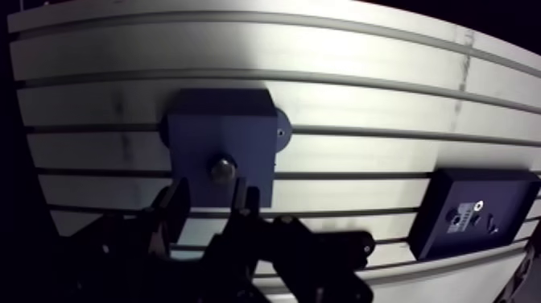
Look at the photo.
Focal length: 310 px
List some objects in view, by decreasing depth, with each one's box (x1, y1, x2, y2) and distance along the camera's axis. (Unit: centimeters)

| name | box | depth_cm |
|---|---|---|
| blue box with knob | [408, 168, 541, 260] | 35.3 |
| blue box with knob | [159, 89, 291, 208] | 20.7 |

